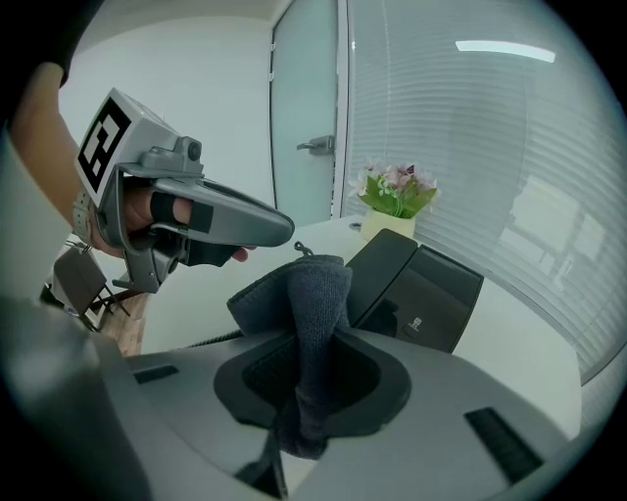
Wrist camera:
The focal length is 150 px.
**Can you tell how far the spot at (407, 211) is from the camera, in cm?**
28.5 cm

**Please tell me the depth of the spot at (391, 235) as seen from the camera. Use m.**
0.156 m

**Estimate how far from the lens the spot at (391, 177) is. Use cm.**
28.6 cm

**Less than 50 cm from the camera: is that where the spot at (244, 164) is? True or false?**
false

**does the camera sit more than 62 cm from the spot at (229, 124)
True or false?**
true

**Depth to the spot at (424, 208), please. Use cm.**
36.1 cm

